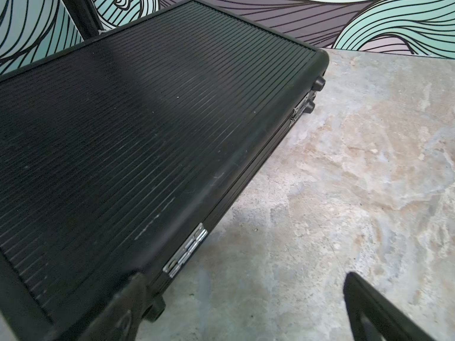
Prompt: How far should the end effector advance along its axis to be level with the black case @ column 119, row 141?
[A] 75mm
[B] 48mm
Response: A

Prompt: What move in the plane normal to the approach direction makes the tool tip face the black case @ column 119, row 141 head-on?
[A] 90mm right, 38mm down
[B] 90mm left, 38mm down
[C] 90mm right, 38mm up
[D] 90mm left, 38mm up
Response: D

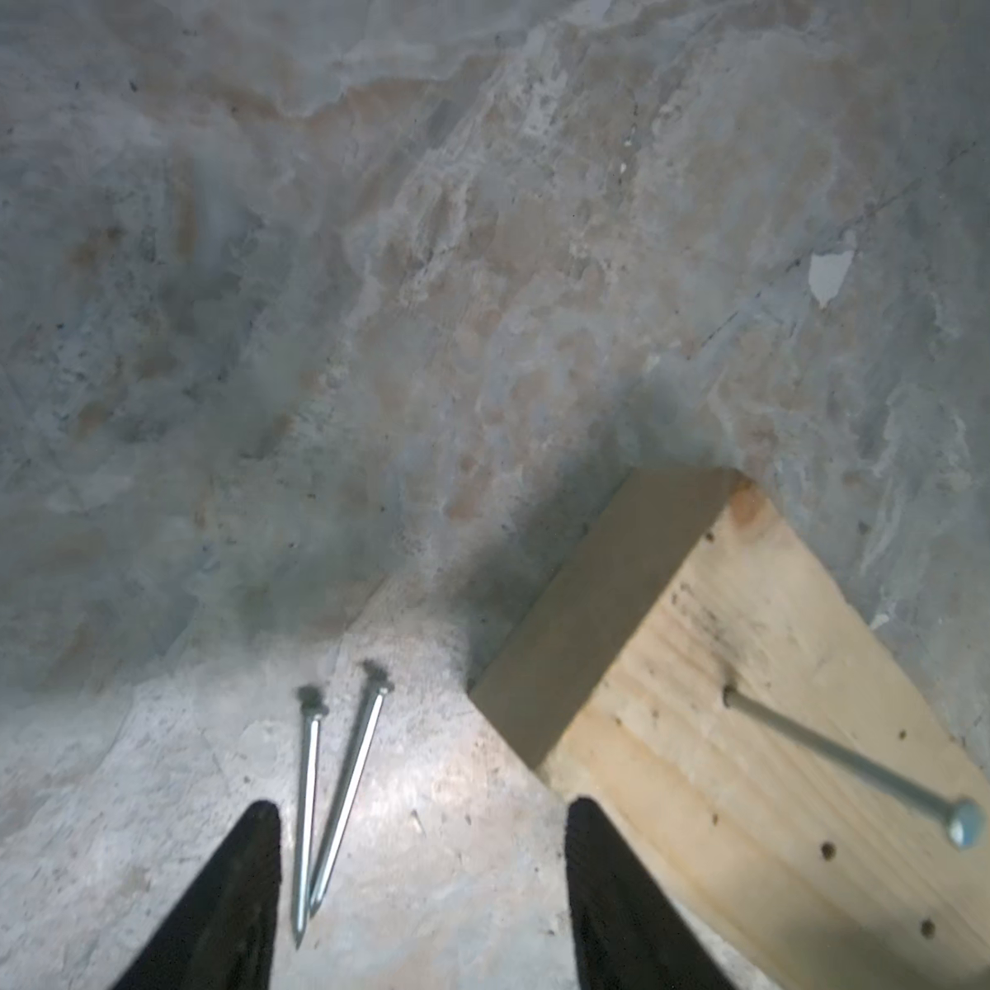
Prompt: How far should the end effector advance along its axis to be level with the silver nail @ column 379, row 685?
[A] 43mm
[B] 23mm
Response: A

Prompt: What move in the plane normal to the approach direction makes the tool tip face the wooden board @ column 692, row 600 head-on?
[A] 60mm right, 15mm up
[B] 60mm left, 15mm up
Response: A

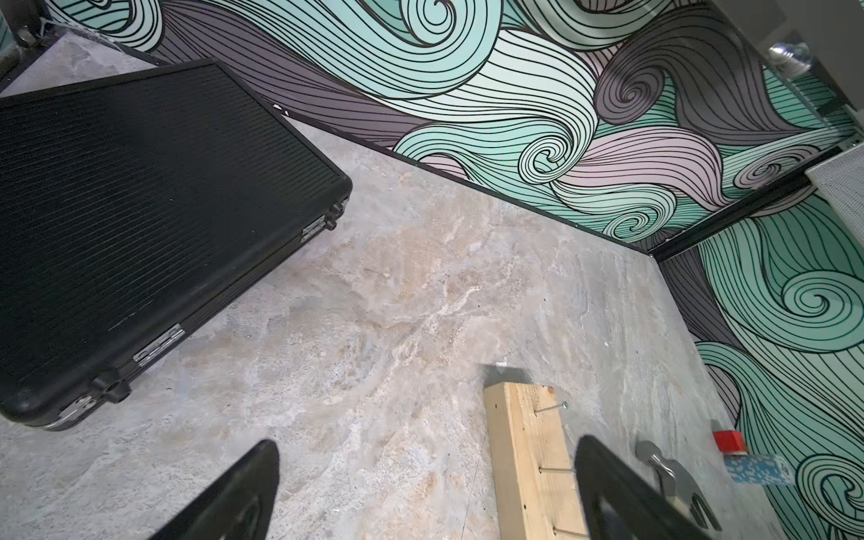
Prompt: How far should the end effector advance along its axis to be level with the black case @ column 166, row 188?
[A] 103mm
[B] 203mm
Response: B

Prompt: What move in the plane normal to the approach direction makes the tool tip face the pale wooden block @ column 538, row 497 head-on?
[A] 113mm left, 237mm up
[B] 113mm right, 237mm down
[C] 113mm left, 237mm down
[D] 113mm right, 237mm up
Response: B

